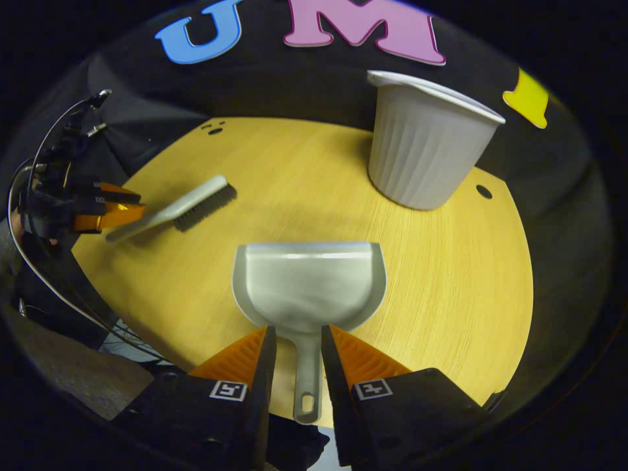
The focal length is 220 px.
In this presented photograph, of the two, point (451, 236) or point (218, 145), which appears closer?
point (451, 236)

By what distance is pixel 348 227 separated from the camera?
322mm

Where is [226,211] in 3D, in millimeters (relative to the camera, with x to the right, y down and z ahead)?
(-152, -48, 342)

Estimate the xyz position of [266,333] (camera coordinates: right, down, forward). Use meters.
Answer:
(-0.032, 0.079, 0.129)

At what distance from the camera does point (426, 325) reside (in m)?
0.238

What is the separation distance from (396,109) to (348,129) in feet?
1.143

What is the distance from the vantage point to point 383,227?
0.325 metres

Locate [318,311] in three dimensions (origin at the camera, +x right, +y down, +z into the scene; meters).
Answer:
(0.007, 0.106, 0.241)

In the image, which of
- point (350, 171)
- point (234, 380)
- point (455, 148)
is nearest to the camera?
point (234, 380)

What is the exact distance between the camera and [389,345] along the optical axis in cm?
22.5

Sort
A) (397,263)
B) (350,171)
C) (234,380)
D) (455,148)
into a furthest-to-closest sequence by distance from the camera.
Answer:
1. (350,171)
2. (397,263)
3. (455,148)
4. (234,380)

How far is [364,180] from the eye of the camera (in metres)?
0.384

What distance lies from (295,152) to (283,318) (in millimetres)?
386

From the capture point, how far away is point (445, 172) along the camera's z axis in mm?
242

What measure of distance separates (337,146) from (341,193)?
0.180 metres

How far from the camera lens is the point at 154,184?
41.4cm

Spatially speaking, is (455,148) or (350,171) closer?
(455,148)

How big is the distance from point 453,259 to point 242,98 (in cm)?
71.7

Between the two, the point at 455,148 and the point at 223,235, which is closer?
the point at 455,148

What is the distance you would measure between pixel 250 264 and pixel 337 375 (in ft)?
0.691

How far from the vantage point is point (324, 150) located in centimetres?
44.1

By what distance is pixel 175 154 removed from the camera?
48.6cm

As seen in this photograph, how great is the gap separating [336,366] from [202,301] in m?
0.240
